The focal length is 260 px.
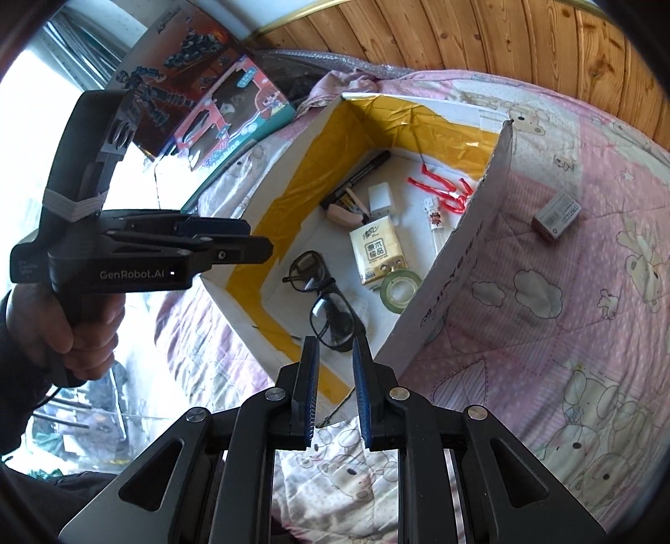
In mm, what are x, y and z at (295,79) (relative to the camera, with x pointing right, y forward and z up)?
(-96, 529, 522)

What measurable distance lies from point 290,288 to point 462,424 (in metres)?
0.302

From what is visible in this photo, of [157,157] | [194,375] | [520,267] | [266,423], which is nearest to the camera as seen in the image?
[266,423]

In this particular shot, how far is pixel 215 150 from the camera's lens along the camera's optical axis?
519 millimetres

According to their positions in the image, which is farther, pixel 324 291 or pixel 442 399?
pixel 324 291

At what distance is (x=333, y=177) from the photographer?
35.5 centimetres

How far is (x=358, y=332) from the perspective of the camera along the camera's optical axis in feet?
0.939

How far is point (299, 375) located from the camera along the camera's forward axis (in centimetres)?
9.0

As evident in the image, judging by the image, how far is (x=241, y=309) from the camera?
0.280 m

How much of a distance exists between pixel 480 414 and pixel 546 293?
0.750 feet

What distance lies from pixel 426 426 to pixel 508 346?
0.211m

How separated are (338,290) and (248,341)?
0.126m

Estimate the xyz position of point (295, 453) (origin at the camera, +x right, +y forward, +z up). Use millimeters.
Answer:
(-46, 268, -222)

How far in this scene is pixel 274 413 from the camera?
71 mm

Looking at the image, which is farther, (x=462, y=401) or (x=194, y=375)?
(x=194, y=375)

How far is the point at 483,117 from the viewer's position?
7.28 inches

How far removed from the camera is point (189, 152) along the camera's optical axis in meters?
0.565

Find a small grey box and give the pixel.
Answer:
(557, 217)
